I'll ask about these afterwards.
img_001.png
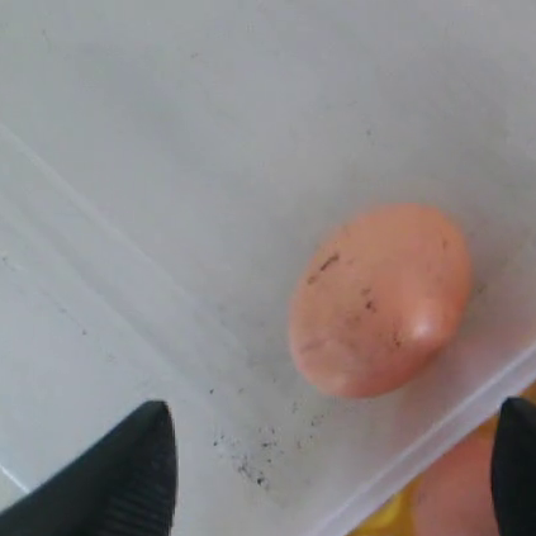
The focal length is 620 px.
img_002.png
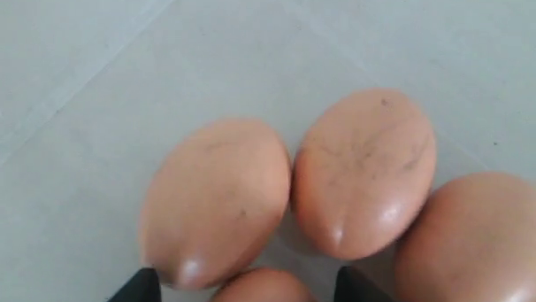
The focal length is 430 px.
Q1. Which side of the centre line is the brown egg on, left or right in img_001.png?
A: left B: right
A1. B: right

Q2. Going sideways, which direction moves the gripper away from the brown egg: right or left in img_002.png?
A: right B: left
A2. B: left

